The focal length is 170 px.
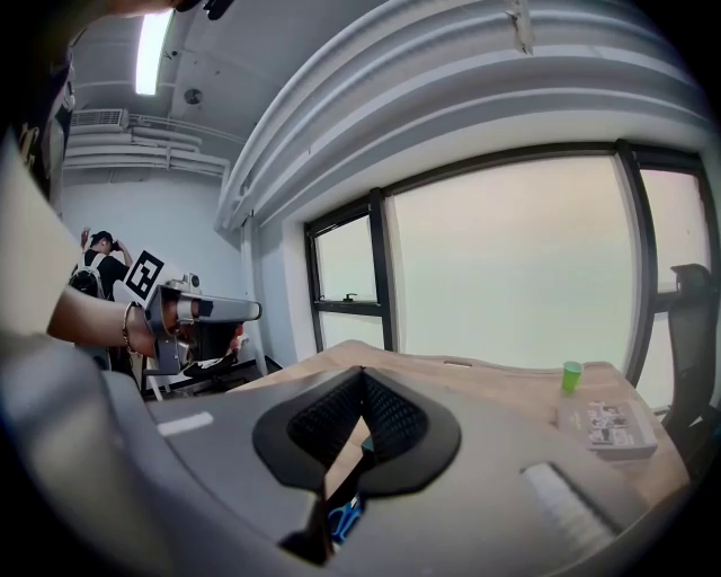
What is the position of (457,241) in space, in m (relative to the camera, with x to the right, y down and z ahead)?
(0.564, -0.263, 0.940)

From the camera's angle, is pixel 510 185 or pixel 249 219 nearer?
pixel 510 185

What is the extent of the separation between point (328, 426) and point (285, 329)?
1841mm

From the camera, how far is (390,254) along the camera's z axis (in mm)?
1182

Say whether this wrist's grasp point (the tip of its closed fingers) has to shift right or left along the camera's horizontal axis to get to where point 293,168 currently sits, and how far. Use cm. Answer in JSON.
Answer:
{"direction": "left", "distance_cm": 52.7}

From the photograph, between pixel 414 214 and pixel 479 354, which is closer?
pixel 479 354

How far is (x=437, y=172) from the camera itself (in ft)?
2.924

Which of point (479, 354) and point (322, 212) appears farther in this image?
point (322, 212)

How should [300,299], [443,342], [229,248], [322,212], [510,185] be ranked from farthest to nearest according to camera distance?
[229,248] > [300,299] > [322,212] > [443,342] > [510,185]

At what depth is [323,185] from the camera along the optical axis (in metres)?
1.107

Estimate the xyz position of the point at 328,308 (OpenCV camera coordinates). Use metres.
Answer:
(-0.357, 0.228, 1.632)

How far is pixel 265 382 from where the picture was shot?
613 mm

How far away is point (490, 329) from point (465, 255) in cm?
47.1

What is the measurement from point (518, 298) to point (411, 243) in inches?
29.18

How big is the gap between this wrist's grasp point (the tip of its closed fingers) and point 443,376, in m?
0.641

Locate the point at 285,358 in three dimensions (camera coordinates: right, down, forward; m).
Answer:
(-0.936, 0.873, 1.807)

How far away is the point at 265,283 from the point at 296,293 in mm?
620

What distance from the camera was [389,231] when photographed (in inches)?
46.62

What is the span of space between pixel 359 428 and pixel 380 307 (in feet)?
2.881

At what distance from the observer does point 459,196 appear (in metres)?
0.893

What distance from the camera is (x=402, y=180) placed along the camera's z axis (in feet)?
3.400

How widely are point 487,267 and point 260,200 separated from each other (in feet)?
6.127

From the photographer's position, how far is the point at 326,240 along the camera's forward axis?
1.612 meters

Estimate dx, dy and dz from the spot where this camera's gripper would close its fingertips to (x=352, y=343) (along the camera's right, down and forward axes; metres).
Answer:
(-0.074, 0.312, 0.926)

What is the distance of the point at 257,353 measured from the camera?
1.833 meters

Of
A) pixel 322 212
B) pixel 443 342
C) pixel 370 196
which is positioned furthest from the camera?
pixel 322 212

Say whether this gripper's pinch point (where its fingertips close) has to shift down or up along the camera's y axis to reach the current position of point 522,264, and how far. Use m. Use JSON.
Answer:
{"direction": "up", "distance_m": 0.166}
